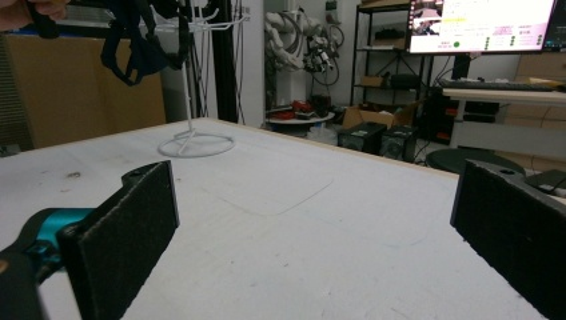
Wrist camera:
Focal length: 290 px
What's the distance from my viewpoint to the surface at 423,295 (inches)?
approx. 8.2 inches
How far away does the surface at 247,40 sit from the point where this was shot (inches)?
approx. 93.0 inches
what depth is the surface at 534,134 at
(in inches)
approx. 59.6 inches
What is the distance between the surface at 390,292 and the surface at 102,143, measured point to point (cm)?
approx. 56.7 centimetres
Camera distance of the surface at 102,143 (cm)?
approx. 55.8 centimetres
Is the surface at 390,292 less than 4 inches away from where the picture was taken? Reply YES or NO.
NO
